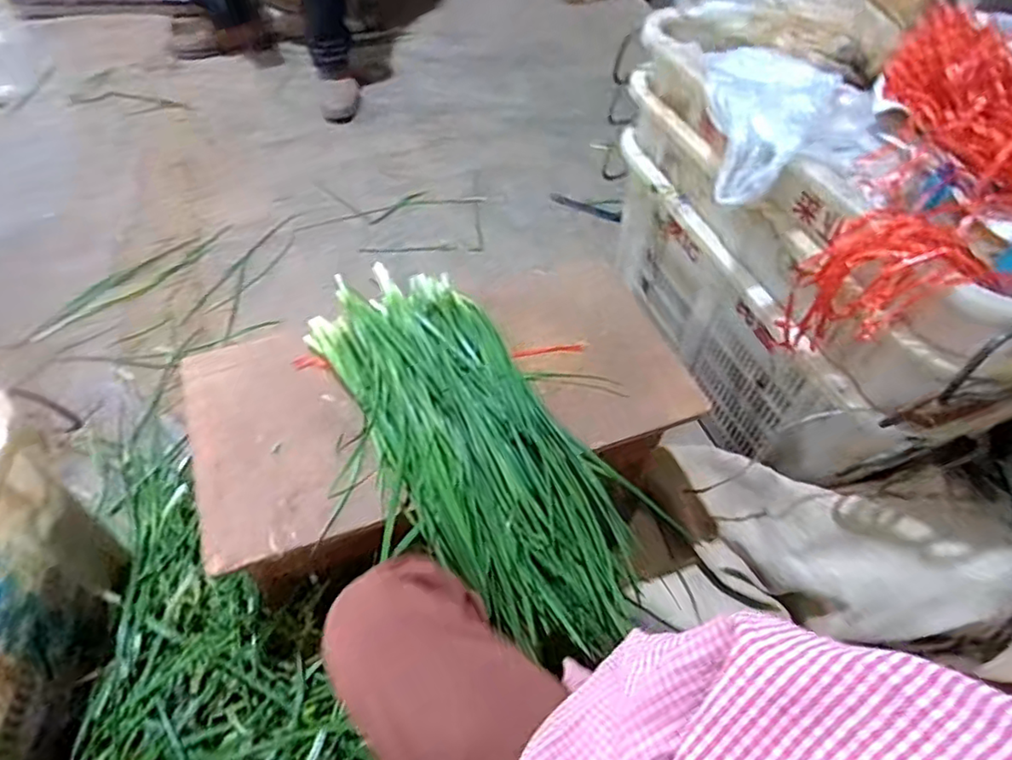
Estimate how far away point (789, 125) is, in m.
0.694
